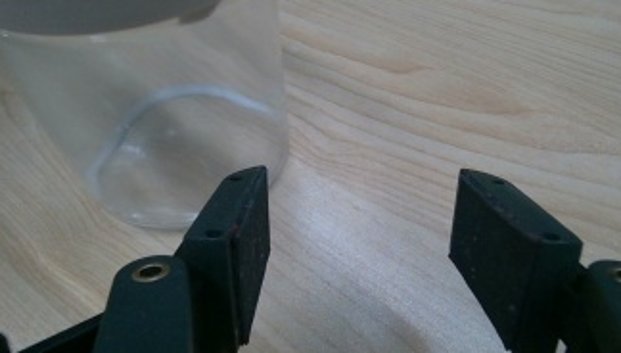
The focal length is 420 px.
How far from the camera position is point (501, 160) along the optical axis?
16.2cm

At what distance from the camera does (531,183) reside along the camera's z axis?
15.4cm

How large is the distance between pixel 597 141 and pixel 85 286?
0.20m

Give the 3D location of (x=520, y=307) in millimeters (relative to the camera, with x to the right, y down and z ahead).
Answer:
(37, 23, 72)

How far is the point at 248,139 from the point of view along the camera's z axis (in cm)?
14.5

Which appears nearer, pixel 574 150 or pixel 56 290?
pixel 56 290

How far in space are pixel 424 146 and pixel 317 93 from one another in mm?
55

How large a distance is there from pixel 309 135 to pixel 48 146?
106 mm

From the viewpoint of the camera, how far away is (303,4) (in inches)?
9.47

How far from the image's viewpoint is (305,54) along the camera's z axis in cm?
20.9

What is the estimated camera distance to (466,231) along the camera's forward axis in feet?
0.30

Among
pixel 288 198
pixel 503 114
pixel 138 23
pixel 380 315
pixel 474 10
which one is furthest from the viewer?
pixel 474 10

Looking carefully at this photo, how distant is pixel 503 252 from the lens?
78 millimetres

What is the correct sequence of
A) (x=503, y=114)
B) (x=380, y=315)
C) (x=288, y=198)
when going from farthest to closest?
1. (x=503, y=114)
2. (x=288, y=198)
3. (x=380, y=315)

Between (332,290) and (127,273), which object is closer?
(127,273)

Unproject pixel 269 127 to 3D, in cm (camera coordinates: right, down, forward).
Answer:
(-1.4, -1.7, 15.0)

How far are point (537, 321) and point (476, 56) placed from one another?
164 millimetres

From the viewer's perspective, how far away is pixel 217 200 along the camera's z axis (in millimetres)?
86

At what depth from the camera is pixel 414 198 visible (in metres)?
0.15

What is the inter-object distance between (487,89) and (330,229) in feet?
0.34

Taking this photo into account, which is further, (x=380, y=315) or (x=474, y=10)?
(x=474, y=10)

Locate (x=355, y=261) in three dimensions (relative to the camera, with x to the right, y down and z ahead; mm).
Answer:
(15, 28, 135)

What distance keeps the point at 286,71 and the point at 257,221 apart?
0.412 ft
